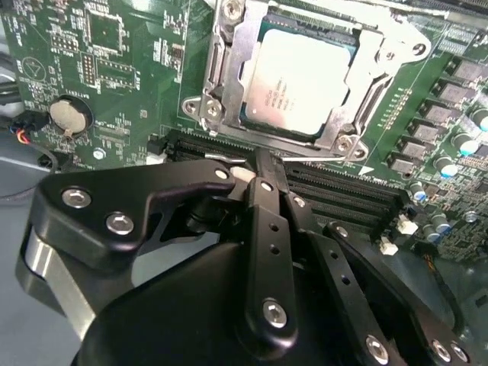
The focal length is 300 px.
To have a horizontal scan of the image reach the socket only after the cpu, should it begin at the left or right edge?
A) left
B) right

B

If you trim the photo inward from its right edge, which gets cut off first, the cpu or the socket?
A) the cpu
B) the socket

A

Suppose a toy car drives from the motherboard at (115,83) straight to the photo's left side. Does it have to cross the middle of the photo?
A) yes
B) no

B

